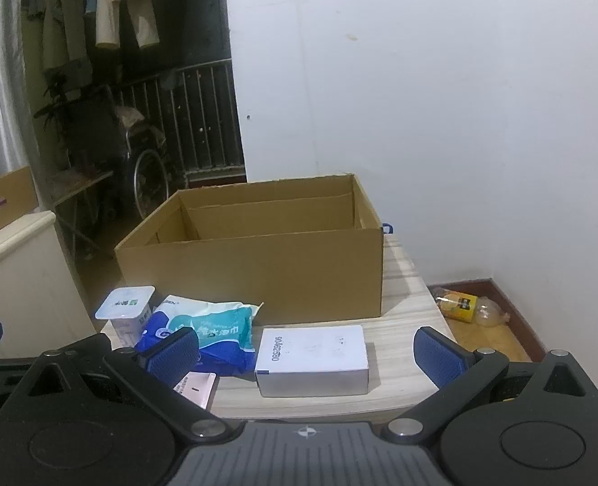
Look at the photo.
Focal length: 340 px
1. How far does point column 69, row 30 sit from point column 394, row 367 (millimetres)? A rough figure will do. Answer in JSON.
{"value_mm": 2498}
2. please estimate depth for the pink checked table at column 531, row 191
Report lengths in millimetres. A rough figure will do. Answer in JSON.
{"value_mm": null}
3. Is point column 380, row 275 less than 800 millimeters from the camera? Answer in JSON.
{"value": true}
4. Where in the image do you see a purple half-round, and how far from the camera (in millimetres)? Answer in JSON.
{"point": null, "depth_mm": null}
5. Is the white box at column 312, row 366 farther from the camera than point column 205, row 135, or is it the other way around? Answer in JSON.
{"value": "point column 205, row 135"}
